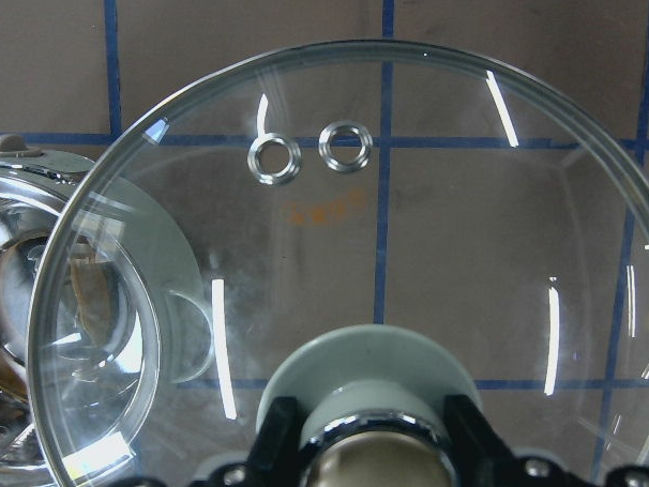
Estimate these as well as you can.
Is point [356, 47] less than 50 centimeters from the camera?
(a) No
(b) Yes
b
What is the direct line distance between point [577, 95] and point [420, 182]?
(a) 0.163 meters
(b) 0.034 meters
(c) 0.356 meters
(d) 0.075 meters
a
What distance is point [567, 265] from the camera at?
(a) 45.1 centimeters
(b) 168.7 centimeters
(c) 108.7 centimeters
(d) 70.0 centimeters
a
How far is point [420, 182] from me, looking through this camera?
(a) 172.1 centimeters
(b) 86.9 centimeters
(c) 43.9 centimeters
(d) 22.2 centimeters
c
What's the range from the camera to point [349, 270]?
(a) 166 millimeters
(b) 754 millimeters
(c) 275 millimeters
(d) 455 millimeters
d
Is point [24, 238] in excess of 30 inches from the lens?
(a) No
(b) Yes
a
